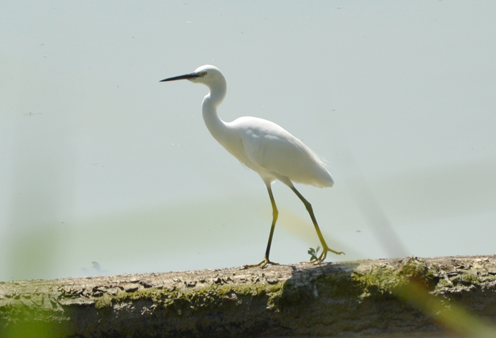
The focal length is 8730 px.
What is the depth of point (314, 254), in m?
17.669
